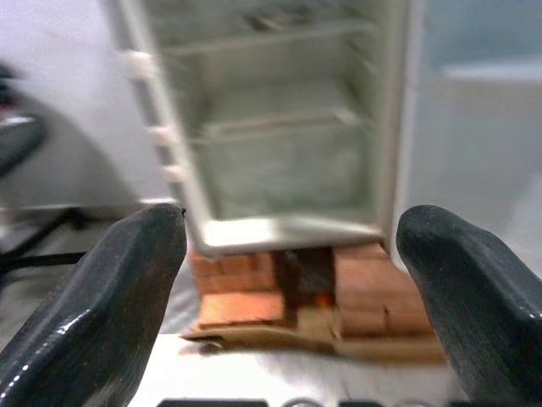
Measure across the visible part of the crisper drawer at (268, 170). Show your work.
Actual span ≈ 37.5 cm
Endpoints: (205, 177), (366, 161)
Apparent span = √((366 − 205)² + (177 − 161)²) = 162 px
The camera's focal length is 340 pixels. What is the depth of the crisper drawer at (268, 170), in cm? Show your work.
Depth = focal length × actual span ÷ apparent span = 340 × 37.5 ÷ 162 = 78.7 cm
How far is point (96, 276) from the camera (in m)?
0.062
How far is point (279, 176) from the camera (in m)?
0.816
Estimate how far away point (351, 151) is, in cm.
77.2
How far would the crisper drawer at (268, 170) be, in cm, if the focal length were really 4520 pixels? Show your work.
Depth = focal length × actual span ÷ apparent span = 4520 × 37.5 ÷ 162 = 1046.3 cm
